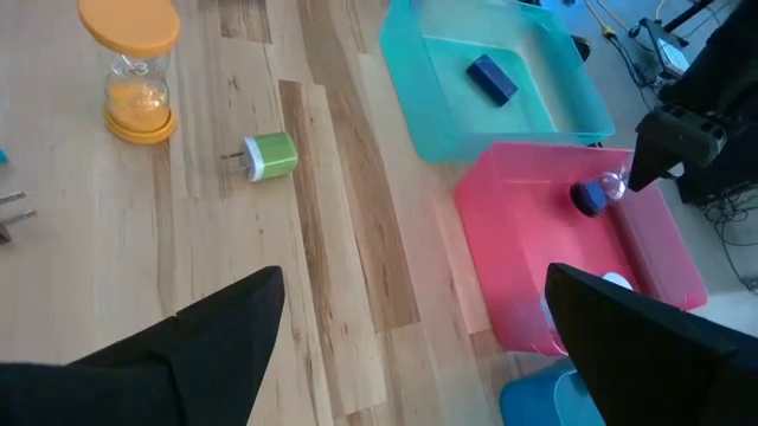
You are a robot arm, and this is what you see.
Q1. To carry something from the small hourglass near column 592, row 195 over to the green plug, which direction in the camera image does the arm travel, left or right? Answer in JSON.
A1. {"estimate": "left"}

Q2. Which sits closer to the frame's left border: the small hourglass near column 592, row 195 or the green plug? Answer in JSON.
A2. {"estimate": "the green plug"}

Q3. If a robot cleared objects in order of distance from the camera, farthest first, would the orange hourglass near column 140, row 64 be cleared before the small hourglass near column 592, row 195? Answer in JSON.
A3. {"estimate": "no"}

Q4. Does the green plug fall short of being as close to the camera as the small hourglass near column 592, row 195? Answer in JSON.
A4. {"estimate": "no"}

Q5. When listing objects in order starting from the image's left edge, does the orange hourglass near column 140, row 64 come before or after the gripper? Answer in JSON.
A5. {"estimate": "before"}

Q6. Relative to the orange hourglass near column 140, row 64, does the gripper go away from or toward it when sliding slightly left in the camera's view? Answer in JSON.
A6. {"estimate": "toward"}

